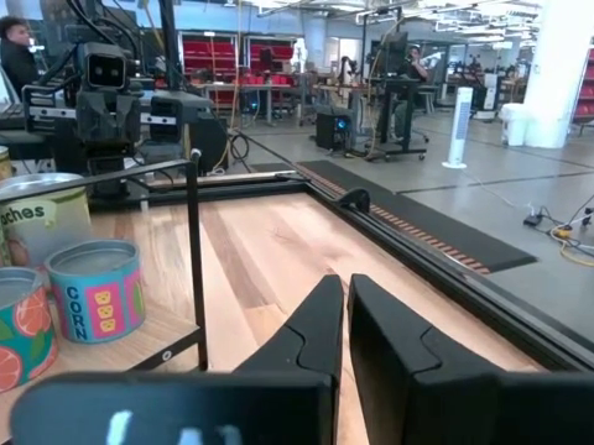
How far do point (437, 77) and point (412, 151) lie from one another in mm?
1083

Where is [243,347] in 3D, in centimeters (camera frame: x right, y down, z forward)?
(-4.8, 11.4, 36.4)

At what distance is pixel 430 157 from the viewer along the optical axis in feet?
16.369

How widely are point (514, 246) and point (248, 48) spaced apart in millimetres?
3900

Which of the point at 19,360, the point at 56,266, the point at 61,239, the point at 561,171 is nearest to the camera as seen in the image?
the point at 19,360

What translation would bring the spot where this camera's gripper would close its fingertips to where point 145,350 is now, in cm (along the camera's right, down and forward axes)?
(-12.3, 7.3, 18.5)

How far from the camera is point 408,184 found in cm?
392.6

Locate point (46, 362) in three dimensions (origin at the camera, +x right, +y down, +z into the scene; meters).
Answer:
(-0.168, 0.094, 0.272)

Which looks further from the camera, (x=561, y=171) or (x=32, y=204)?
(x=561, y=171)

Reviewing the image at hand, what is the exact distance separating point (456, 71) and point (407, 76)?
705 millimetres

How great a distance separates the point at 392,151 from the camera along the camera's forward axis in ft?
16.158

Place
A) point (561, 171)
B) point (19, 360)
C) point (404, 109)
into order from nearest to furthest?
point (19, 360) → point (561, 171) → point (404, 109)

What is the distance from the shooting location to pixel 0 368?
249 millimetres

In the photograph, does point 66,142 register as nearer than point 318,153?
Yes

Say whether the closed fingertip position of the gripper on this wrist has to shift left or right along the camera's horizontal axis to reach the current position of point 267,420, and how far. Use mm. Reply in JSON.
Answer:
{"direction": "left", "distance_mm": 16}

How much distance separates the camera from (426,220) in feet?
9.986

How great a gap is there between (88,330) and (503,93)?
236.81 inches

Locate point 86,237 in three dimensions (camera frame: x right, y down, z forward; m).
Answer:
(-0.186, 0.014, 0.359)

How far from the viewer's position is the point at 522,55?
4.938 meters

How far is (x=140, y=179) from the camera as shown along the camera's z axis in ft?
2.559

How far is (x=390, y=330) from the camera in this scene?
0.071 metres

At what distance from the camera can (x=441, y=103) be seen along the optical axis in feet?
17.341

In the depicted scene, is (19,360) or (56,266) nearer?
(19,360)

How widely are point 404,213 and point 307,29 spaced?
3.144 meters

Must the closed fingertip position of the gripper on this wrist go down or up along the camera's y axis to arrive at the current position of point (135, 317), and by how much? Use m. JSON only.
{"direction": "down", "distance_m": 0.054}

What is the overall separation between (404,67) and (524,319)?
5.189m

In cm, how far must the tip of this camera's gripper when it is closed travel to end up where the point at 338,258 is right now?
44.0
